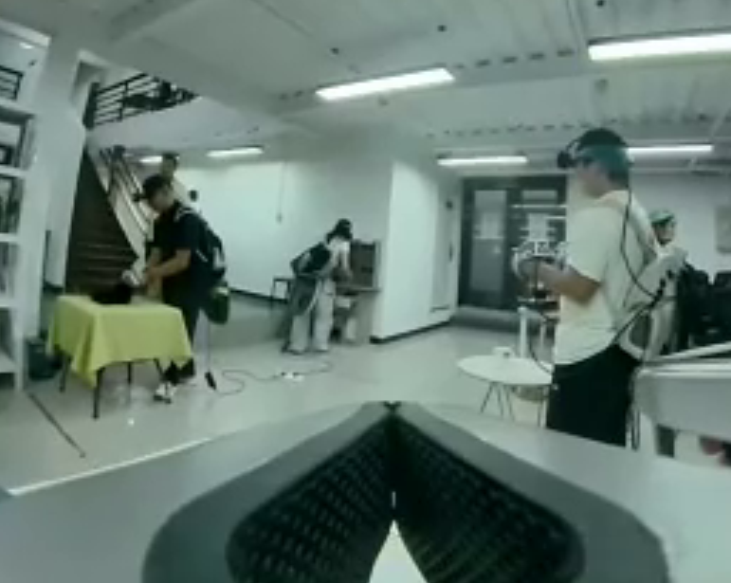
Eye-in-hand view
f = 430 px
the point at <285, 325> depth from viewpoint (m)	5.3
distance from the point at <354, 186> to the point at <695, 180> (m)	4.4
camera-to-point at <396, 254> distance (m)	5.4
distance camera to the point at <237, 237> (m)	6.3
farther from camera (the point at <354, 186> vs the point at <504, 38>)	point at <354, 186>
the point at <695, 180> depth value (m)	4.3
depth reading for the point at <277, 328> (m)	5.4
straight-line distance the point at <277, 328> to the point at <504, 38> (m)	4.1
